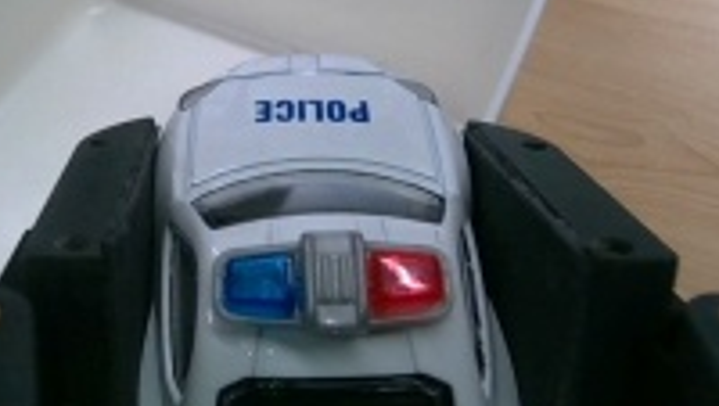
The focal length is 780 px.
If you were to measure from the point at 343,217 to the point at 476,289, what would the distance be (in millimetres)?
17

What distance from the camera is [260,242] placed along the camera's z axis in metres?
0.082

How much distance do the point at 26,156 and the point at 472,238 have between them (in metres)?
0.233

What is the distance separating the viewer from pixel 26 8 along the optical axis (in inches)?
11.39

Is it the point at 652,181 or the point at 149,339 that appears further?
the point at 652,181

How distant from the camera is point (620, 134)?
0.938ft

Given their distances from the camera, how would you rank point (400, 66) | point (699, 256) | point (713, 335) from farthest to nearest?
point (400, 66) → point (699, 256) → point (713, 335)

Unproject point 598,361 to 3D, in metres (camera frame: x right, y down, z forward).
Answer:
(0.022, 0.015, 0.079)

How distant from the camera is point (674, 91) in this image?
0.972 ft

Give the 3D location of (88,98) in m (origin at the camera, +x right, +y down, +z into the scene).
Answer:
(-0.107, -0.041, 0.294)

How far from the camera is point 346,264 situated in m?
0.080

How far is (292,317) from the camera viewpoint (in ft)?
0.263

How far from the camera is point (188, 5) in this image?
1.024 feet

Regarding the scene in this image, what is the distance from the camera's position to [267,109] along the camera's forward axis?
9.5 centimetres

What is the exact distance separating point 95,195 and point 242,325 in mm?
21

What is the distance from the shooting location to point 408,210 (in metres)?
0.091

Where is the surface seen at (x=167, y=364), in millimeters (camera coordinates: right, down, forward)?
(-21, 17, 83)

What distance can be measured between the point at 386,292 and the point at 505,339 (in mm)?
18

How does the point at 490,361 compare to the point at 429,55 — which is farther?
the point at 429,55

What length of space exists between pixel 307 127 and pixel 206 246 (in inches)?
0.79

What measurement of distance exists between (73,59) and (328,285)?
262mm

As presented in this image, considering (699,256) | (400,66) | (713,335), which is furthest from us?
(400,66)

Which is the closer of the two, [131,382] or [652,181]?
[131,382]
